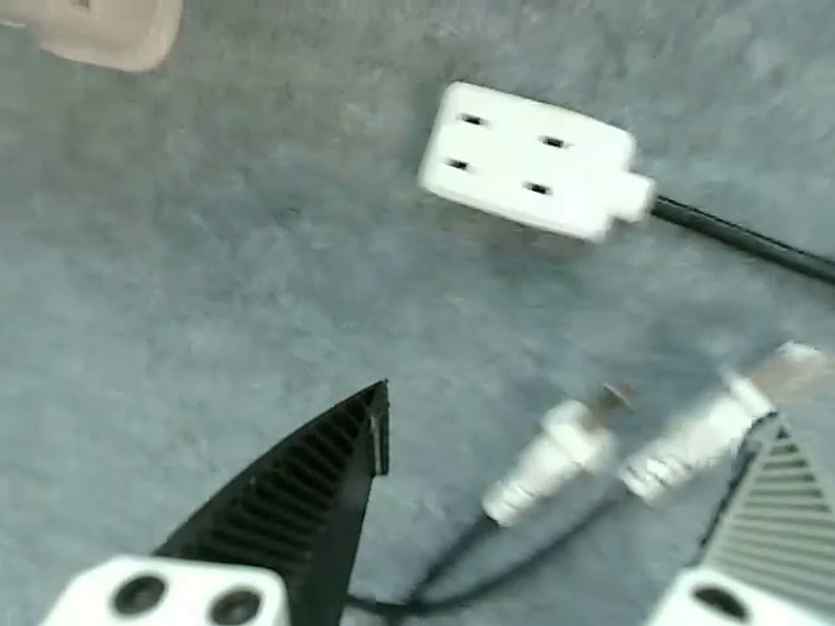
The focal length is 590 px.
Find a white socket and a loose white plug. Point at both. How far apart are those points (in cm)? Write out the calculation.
White socket: pixel (529, 159), depth: about 16.0 cm
Loose white plug: pixel (555, 457), depth: about 14.5 cm
Difference across the image: about 7.7 cm
Depth difference = 16.0 - 14.5 = 1.5 cm
Distance = sqrt(difference across the image^2 + depth difference^2) = sqrt(7.7^2 + 1.5^2) = 7.8 cm
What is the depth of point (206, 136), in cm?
20.1
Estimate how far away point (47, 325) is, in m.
0.233
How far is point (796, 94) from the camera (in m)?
0.140
